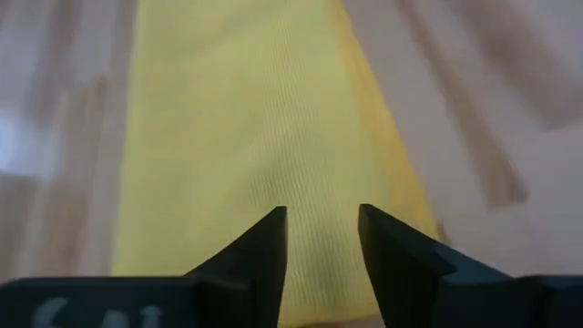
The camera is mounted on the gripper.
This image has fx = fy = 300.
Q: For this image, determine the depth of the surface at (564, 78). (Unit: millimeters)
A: Depth: 133 millimeters.
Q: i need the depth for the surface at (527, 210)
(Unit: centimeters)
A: Depth: 11.5 centimeters.
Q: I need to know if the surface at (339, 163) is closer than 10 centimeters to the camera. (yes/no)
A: No
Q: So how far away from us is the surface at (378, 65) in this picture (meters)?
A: It's about 0.163 meters away.
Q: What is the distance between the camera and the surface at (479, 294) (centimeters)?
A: Roughly 4.6 centimeters from the viewpoint.
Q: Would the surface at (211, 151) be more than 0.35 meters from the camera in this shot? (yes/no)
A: No
